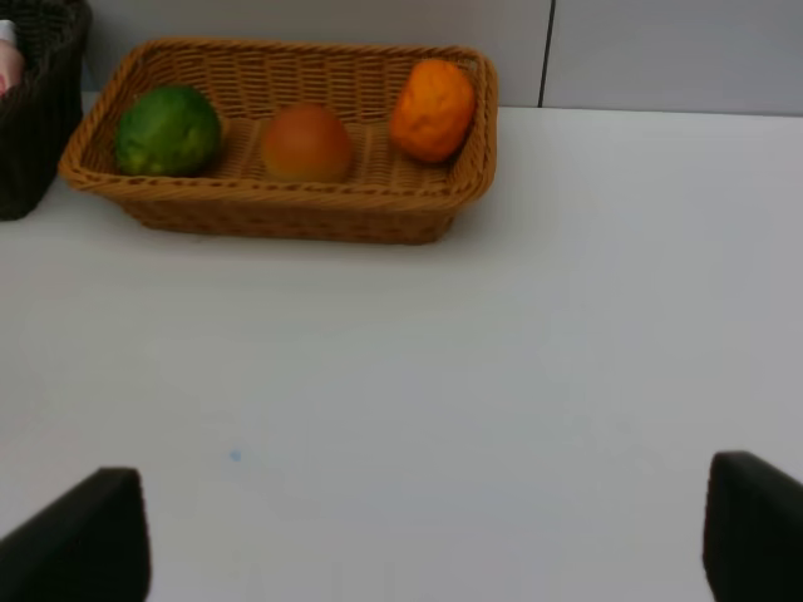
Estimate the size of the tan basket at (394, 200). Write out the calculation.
True size ≈ 29.9 cm
Edges: (75, 133), (494, 147)
Apparent size = √((494 − 75)² + (147 − 133)²) = 419 px
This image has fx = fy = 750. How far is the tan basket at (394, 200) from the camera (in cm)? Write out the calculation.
Depth = focal length × true size / apparent size = 750 × 29.9 / 419 = 53.5 cm
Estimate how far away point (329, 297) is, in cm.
52.4
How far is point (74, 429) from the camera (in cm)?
45.1
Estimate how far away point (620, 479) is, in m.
0.42
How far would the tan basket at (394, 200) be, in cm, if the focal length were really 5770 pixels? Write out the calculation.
Depth = focal length × true size / apparent size = 5770 × 29.9 / 419 = 411.7 cm
